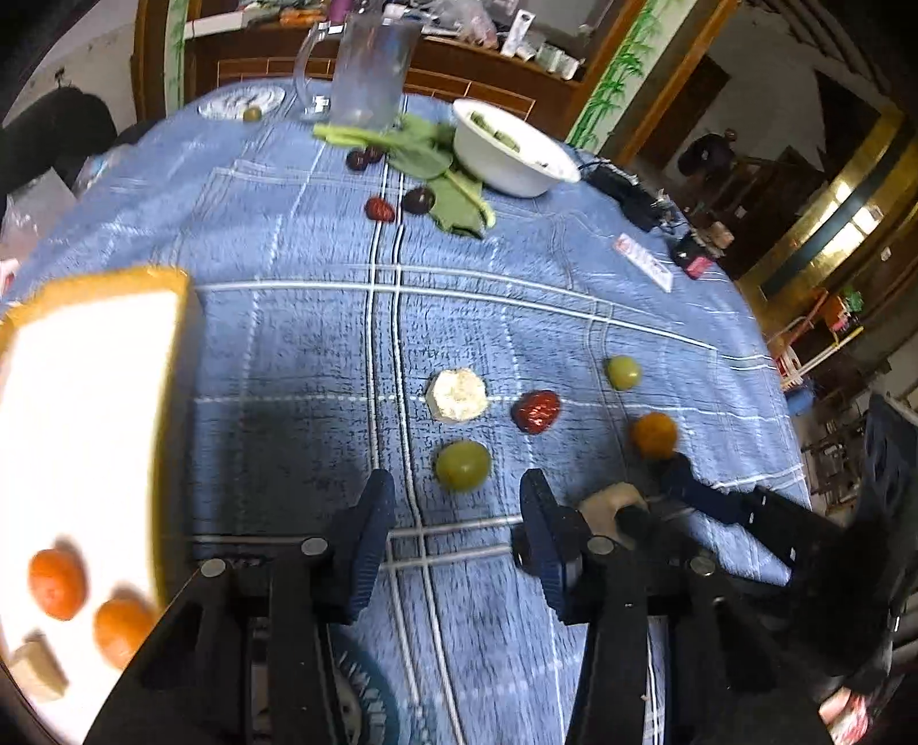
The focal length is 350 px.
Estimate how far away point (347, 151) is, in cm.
28.4
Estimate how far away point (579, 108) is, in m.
0.77
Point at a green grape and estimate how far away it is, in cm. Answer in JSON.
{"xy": [463, 464], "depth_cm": 15.7}
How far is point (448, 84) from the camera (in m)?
0.70
